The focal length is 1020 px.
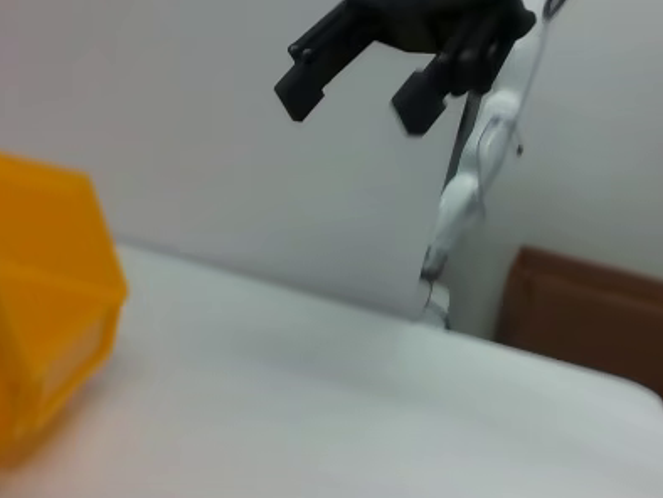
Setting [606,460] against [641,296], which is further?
[641,296]

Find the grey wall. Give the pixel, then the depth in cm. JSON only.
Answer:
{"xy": [172, 74], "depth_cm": 84.7}

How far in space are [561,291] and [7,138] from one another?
6.461ft

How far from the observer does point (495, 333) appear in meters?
2.89

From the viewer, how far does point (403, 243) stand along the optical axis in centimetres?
86.5

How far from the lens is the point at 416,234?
33.96 inches

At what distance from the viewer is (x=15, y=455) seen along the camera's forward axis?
1.587 feet

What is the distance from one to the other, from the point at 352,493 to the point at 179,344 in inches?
7.65

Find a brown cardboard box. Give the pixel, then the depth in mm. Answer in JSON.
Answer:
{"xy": [608, 310], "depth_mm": 2637}

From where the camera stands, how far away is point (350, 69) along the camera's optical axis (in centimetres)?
83.3

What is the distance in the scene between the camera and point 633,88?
2.77 meters

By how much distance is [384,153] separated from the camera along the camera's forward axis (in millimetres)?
848

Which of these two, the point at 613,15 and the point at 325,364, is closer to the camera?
the point at 325,364

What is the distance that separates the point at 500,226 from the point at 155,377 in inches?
92.71

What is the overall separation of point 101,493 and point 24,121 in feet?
1.58

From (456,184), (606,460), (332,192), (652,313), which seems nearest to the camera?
(606,460)

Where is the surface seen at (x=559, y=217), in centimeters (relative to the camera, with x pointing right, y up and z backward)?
(62.6, 8.7, -286.9)

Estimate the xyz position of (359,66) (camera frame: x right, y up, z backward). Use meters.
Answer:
(0.022, 0.149, -0.832)

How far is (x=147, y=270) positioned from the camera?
81.7 centimetres
